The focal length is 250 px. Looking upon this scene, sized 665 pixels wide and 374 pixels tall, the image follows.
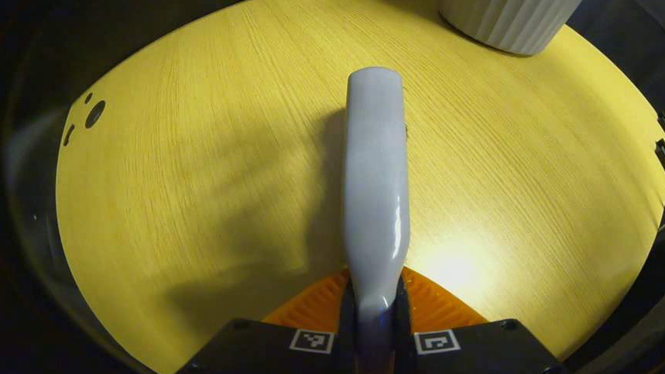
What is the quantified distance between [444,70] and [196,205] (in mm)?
266

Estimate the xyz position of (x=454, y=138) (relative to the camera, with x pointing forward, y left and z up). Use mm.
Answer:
(180, -98, 44)

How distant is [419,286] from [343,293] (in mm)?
38

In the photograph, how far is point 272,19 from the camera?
23.9 cm

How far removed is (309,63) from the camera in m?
0.211

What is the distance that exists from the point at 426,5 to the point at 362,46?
0.155 metres

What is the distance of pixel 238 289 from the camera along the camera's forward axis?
0.161 m

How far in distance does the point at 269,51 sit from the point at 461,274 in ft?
0.955

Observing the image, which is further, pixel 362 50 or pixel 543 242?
pixel 362 50

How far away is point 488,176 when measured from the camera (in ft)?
0.553

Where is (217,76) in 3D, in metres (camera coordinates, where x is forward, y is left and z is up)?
(0.215, 0.125, 0.123)

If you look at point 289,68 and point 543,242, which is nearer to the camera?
point 543,242

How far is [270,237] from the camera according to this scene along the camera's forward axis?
170 millimetres

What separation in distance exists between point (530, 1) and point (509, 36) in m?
0.065

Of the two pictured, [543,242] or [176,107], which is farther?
[176,107]

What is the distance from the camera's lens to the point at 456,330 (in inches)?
2.77

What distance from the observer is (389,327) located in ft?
0.326

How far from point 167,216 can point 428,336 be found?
207 mm

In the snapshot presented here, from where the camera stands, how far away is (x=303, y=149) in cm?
18.6

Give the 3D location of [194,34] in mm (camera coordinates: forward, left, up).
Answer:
(246, 209, 226)

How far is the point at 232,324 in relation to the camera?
0.256 ft
